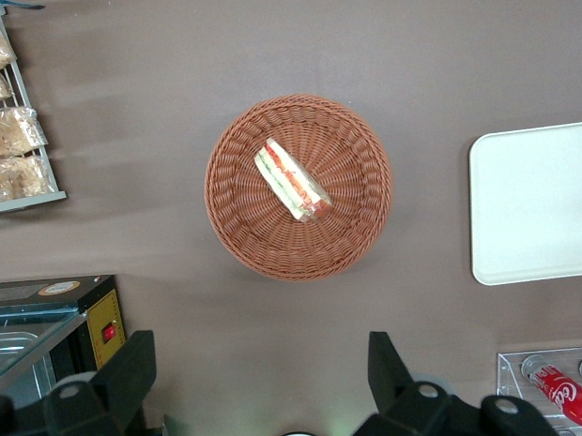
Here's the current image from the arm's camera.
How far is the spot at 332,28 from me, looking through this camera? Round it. Its depth is about 23 inches.
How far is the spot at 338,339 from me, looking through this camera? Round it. Its depth is about 27 inches.
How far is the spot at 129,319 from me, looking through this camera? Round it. Its depth is about 27 inches.
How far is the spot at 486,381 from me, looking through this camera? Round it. Its depth is about 27 inches.
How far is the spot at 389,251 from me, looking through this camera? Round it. Its depth is about 25 inches.
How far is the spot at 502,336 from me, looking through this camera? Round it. Its depth is about 26 inches.
